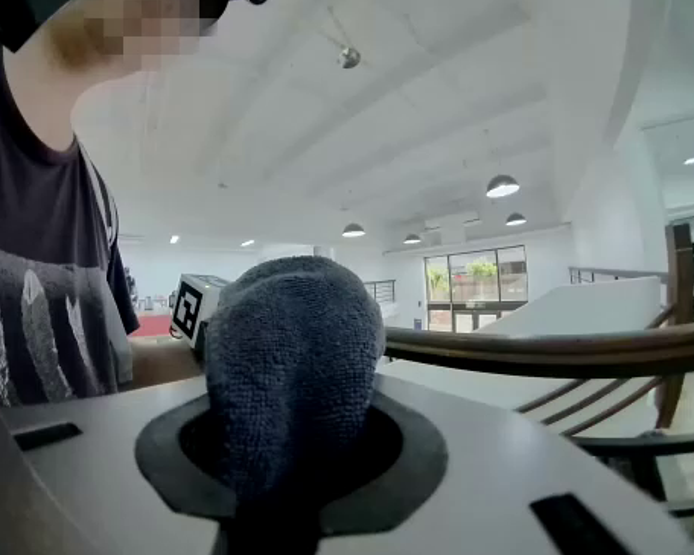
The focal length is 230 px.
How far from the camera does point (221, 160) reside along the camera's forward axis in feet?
11.69

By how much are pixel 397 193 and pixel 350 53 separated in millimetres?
4701

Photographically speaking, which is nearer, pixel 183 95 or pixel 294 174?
pixel 183 95

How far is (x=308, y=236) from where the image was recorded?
6.38m

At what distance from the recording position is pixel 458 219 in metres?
6.04

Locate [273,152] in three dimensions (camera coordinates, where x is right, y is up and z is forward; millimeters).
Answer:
(-1294, 2301, 3704)

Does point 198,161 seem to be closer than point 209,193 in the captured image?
Yes

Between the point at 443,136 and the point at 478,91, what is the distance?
106.4cm

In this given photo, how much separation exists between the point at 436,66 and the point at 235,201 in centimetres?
473.0

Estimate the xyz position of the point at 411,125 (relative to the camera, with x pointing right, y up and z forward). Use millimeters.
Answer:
(1148, 2450, 3346)

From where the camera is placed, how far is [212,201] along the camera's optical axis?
453.1 centimetres

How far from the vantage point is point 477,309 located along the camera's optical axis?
7.30 meters

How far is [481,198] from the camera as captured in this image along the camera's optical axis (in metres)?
5.90

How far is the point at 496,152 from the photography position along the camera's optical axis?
156.38 inches

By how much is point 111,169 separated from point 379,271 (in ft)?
28.27

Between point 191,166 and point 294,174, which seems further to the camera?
point 294,174

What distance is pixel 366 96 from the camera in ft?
8.89

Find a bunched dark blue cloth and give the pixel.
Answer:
(286, 345)
